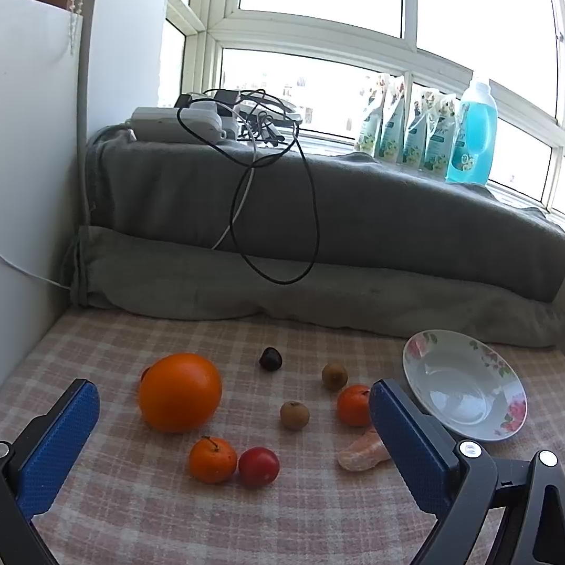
If I'm looking through this camera, how far away is the white floral plate? Round it. Tell me briefly.
Estimated at 0.32 meters.
0.1 meters of clearance, enough for the large orange at pixel (180, 389)?
yes
How far is the grey blanket at pixel (382, 217) away from the white floral plate at pixel (457, 378)? Round it. Tell me briefly.
Approximately 0.23 meters.
